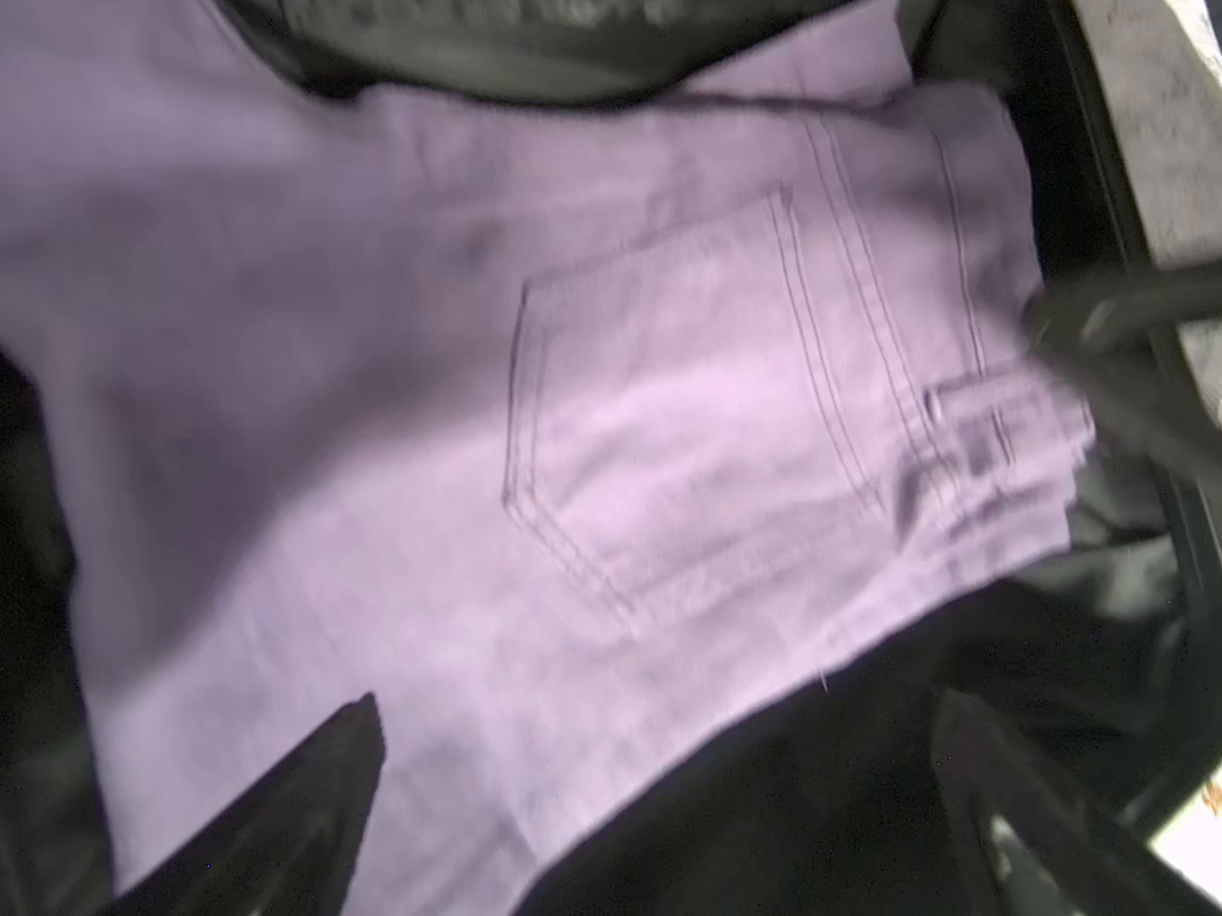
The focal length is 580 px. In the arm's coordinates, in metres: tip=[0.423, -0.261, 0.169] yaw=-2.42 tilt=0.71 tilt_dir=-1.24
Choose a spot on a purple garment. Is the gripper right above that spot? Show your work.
Purple garment: at (545, 419)
Going straight down, the gripper lands at: (554, 629)
Error right in the image: about -0.005 m
Error up in the image: about 0.063 m
Image right, in the arm's axes = (cos(yaw), sin(yaw)) = (cos(-2.42), sin(-2.42)) = (-0.751, -0.661)
Image up, in the arm's axes = (-sin(yaw), cos(yaw)) = (0.661, -0.751)
Move = error right * image right + error up * image up = -0.005 * (-0.751, -0.661) + 0.063 * (0.661, -0.751) = (0.045, -0.044) m
New position = tip + move = (0.423, -0.261) + (0.045, -0.044) = (0.468, -0.305) m
Length of the move = sqrt(0.045^2 + (-0.044)^2) = 0.063 m
Lined up (within 0.02 m)? 0.063 >= 0.02, so no
